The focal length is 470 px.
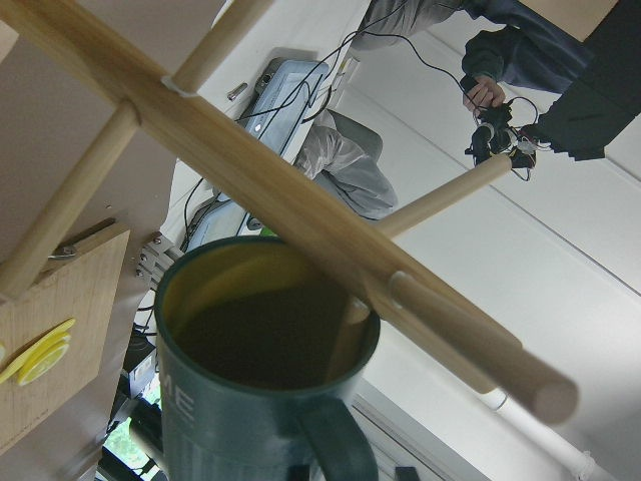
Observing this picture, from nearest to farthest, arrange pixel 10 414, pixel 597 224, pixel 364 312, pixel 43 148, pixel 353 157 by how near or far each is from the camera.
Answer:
pixel 364 312
pixel 43 148
pixel 10 414
pixel 353 157
pixel 597 224

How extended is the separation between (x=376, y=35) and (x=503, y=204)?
4.996ft

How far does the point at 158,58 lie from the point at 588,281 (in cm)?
250.1

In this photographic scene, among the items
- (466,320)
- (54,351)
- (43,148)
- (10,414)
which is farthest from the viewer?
(10,414)

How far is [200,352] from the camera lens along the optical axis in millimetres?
199

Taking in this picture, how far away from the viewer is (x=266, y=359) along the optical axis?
0.702ft

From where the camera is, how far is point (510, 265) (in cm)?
249.2

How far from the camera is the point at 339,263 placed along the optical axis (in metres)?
0.162

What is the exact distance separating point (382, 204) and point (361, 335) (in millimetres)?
1338

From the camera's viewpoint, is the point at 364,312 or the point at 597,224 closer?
the point at 364,312

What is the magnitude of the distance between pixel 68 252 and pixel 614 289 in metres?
2.553

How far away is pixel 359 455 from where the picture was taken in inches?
4.84

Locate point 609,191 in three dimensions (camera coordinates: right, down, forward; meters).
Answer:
(1.333, -0.237, 2.147)

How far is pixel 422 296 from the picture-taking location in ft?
0.443

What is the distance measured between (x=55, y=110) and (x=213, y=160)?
21.4cm

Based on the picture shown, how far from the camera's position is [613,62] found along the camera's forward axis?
77.7 centimetres

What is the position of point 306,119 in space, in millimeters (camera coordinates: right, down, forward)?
(-32, -285, 1075)

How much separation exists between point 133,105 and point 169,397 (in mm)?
105

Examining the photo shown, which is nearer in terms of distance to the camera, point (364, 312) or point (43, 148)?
point (364, 312)

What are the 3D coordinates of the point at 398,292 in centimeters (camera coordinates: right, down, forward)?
(2.4, 1.5, 14.8)

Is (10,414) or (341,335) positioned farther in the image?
(10,414)

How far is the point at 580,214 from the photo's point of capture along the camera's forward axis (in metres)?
2.240

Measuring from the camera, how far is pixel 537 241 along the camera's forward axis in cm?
237.9
